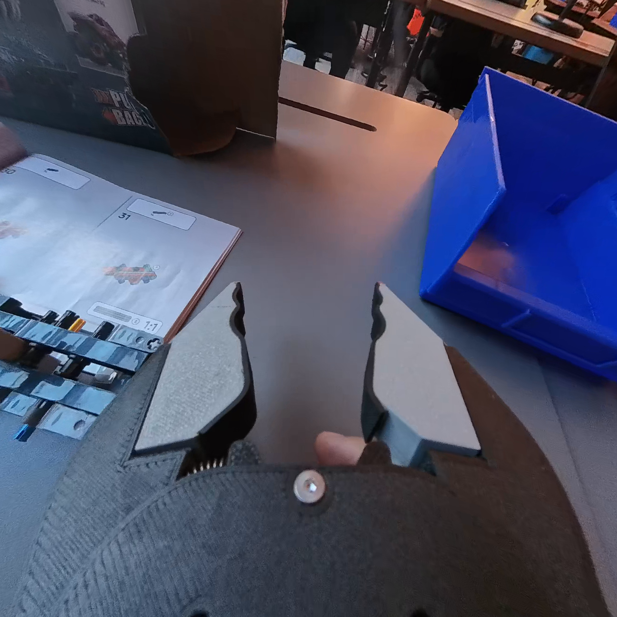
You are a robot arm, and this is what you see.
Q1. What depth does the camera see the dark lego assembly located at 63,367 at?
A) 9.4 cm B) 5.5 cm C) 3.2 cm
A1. A

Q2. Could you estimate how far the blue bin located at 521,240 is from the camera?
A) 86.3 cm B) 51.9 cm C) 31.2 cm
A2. C

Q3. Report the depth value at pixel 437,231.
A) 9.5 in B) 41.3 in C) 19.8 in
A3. A

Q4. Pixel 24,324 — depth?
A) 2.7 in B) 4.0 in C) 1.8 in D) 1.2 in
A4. B

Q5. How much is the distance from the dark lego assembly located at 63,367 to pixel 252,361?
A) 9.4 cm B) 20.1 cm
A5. A

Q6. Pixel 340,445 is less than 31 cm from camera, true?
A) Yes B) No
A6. A

